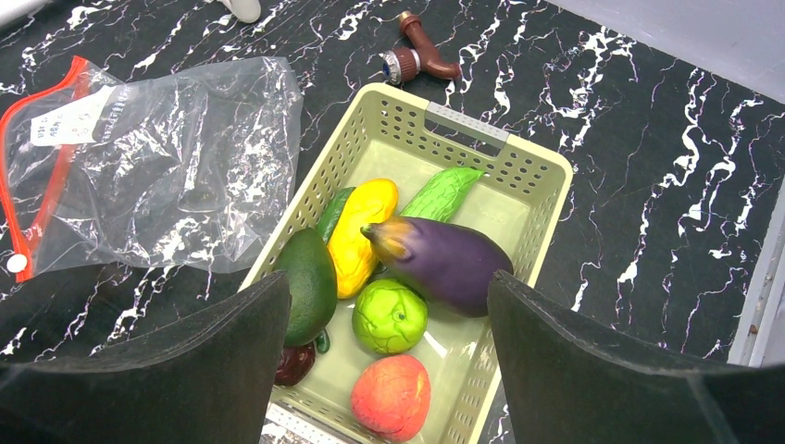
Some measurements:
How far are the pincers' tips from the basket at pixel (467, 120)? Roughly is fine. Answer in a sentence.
I estimate 26cm.
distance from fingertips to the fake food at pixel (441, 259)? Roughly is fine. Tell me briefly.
Something like 17cm.
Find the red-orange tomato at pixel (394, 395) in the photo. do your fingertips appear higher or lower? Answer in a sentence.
In the photo, the fingertips appear higher than the red-orange tomato at pixel (394, 395).
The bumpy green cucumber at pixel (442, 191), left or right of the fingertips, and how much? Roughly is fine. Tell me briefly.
5cm to the right, roughly.
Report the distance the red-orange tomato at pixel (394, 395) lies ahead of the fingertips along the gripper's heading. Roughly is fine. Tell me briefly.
Approx. 2cm.
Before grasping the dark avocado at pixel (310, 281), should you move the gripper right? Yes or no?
No.
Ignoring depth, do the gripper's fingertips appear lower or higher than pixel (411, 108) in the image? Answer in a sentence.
In the image, the gripper's fingertips appear lower than pixel (411, 108).
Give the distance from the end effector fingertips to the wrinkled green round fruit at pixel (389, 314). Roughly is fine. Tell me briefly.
Roughly 18cm.
